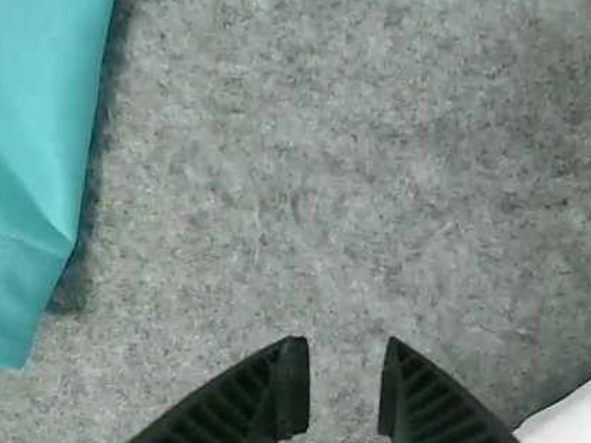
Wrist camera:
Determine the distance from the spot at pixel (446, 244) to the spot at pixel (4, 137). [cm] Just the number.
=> 15.2
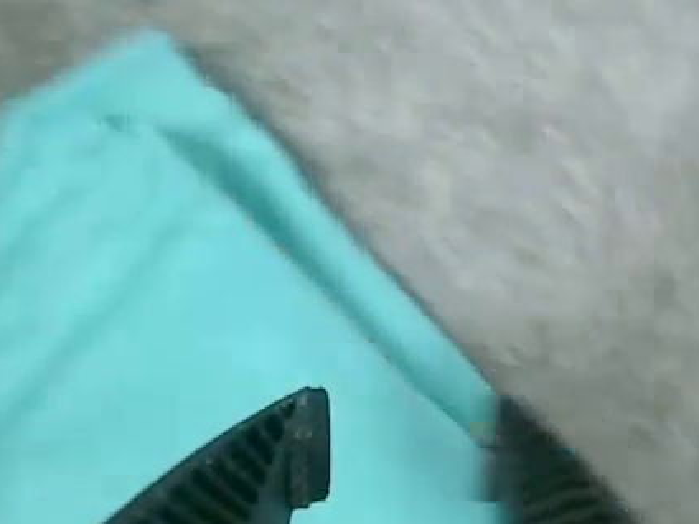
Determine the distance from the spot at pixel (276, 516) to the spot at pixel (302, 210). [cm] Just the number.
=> 10.0
